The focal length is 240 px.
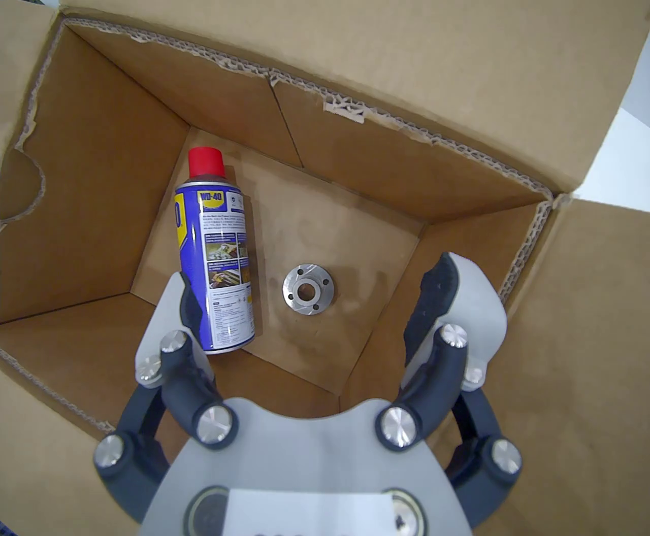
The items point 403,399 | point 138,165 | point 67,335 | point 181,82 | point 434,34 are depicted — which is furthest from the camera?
point 138,165

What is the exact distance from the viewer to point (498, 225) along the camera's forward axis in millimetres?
133

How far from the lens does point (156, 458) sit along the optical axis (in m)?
0.06

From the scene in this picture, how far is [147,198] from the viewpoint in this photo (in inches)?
10.13

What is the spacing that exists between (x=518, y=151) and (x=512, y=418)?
11.7 centimetres

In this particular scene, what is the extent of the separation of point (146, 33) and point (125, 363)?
0.23 m

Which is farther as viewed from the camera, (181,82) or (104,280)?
(104,280)

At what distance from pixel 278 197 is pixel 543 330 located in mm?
241

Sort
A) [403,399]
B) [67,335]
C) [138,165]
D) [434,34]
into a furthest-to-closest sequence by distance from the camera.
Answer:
[138,165] → [67,335] → [434,34] → [403,399]

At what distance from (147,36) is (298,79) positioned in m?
0.09

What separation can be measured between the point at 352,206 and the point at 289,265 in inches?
3.70

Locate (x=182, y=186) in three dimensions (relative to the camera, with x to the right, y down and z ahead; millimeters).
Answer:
(-120, -64, 212)

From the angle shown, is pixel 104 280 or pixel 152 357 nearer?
pixel 152 357

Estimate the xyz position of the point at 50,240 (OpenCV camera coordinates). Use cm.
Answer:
(-21.3, -1.5, 18.0)

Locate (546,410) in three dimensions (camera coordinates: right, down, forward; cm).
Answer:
(9.3, 6.1, 8.9)

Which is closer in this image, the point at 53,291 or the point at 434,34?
the point at 434,34

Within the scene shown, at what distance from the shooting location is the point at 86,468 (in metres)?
0.13

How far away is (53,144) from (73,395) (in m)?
0.17

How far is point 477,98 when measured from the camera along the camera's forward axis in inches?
3.89

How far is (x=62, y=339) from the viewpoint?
18.5 cm

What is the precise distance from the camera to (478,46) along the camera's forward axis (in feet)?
0.31

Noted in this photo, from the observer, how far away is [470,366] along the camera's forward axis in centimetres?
7.6

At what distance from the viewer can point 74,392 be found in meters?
0.15
